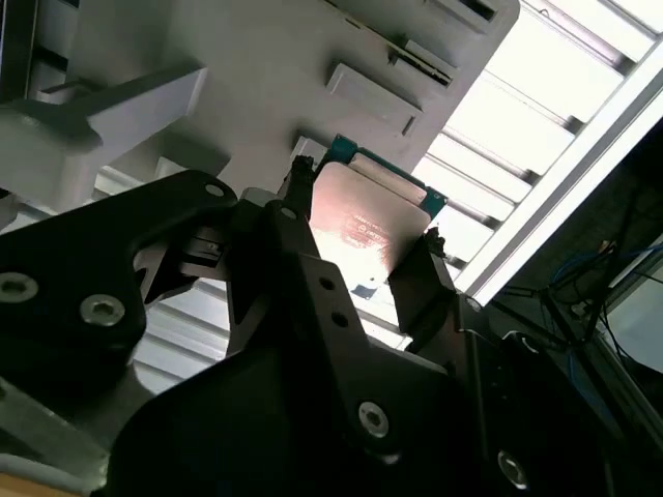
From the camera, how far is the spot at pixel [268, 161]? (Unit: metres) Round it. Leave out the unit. 0.27
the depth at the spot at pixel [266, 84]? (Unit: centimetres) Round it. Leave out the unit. 25
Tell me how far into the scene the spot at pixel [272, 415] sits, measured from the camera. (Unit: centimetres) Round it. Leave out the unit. 6
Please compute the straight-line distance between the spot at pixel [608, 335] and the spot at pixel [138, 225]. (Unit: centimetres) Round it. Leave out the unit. 146
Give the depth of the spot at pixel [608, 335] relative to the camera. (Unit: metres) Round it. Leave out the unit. 1.22
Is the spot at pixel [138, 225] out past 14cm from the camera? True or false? false
